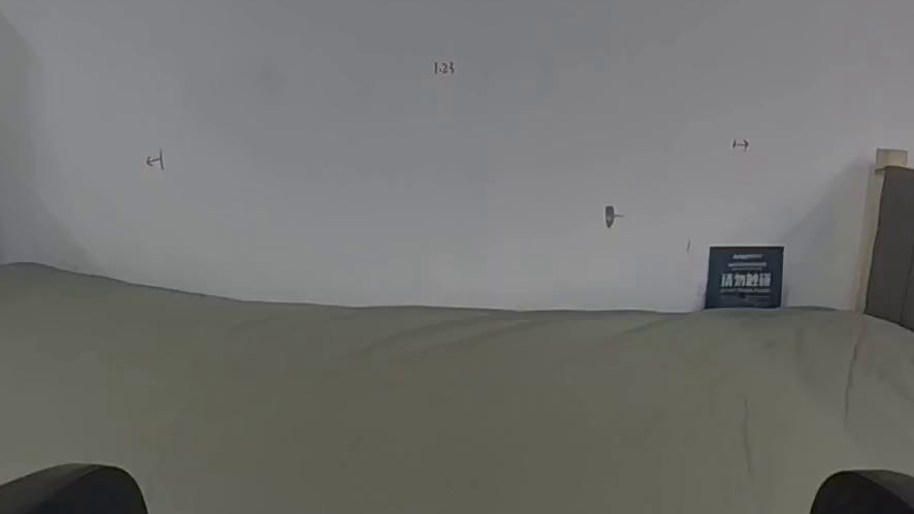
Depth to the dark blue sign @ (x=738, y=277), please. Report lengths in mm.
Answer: 1160 mm
